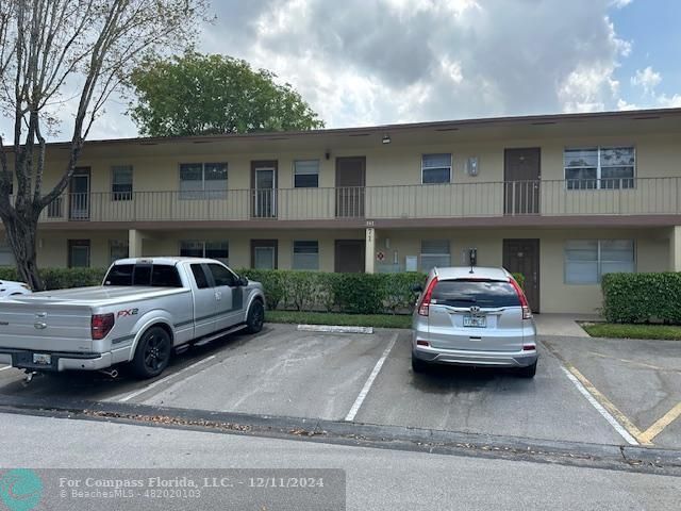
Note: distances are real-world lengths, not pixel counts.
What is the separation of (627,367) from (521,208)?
6.53 metres

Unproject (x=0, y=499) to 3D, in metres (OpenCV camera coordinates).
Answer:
(-2.55, 1.83, 3.29)

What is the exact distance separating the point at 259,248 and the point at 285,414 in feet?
33.9

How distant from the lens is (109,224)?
571 inches

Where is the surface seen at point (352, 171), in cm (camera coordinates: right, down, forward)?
(40, -272, 1427)

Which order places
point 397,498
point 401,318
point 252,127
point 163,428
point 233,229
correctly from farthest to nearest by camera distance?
1. point 252,127
2. point 233,229
3. point 401,318
4. point 163,428
5. point 397,498

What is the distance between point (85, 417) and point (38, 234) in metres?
14.4

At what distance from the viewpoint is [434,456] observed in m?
4.21

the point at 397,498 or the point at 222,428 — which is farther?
the point at 222,428

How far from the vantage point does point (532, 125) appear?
11.4 m

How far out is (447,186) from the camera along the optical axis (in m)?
13.1

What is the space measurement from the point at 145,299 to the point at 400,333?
5.59 metres

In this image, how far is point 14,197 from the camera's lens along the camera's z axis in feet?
51.4

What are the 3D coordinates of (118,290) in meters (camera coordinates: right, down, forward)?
(-3.61, 0.56, 7.14)

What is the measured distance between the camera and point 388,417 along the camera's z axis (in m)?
5.17

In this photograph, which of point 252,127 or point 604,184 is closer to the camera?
point 604,184

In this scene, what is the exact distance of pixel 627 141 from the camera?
12250 millimetres

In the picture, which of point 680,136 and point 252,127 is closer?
point 680,136

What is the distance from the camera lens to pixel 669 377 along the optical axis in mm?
6578

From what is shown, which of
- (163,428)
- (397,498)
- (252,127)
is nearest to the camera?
(397,498)

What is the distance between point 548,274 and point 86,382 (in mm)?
11908

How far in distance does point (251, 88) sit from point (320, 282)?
57.8ft

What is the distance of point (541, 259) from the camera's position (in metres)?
13.0
